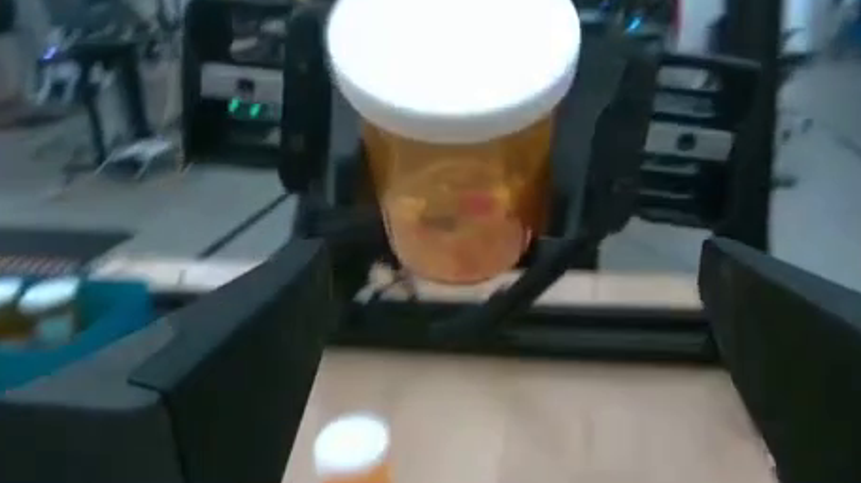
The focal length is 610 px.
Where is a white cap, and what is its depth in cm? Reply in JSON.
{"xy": [452, 31], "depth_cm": 11.2}
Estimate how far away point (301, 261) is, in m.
0.10
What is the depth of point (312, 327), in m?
0.10
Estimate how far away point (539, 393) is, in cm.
51.7
